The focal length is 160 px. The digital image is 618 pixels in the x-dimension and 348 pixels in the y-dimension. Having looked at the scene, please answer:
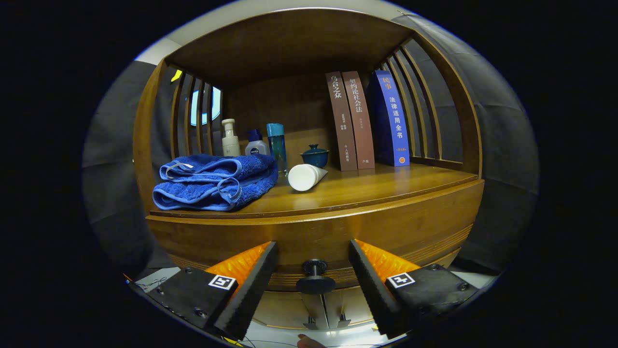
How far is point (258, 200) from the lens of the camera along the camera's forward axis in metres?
0.188

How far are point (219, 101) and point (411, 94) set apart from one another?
578mm

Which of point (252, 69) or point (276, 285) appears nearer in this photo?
point (276, 285)

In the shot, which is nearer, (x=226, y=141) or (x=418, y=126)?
(x=418, y=126)

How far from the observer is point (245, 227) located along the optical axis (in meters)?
0.130

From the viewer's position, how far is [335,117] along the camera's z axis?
0.312 meters

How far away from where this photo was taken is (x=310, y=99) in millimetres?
445

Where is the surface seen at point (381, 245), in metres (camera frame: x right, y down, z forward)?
(0.067, 0.073, 0.133)

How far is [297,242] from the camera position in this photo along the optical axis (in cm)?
13.2

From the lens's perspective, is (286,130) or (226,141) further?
(286,130)

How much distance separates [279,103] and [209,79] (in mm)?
263

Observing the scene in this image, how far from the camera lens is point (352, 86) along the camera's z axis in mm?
289

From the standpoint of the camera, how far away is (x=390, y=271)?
0.077 meters

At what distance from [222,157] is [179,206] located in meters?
0.147

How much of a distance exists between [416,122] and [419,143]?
59 mm

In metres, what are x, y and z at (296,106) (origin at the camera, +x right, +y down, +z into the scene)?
(-0.052, -0.269, 0.450)

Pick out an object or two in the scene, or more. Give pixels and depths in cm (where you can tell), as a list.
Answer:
- drawer knob [315,277]
- white tube [305,177]: 20.9 cm
- countertop [386,185]: 18.6 cm
- folded blue towel [213,185]: 15.8 cm

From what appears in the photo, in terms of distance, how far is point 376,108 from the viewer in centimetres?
32.9
